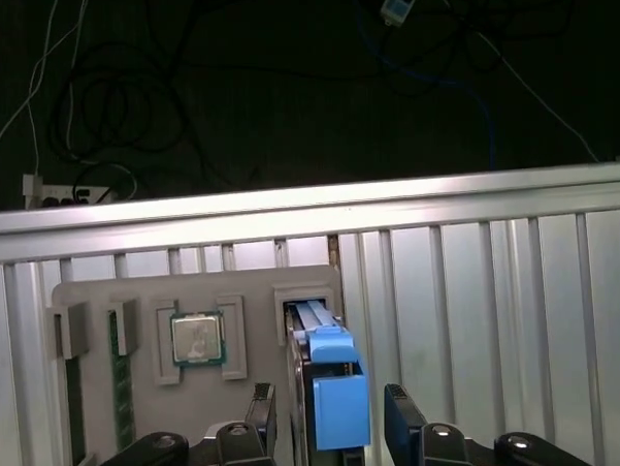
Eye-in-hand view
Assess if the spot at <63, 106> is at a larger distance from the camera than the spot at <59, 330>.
Yes.
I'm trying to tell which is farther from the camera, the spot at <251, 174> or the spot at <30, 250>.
spot at <251, 174>
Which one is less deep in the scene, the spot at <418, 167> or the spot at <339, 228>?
spot at <339, 228>
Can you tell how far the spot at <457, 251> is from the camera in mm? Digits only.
315
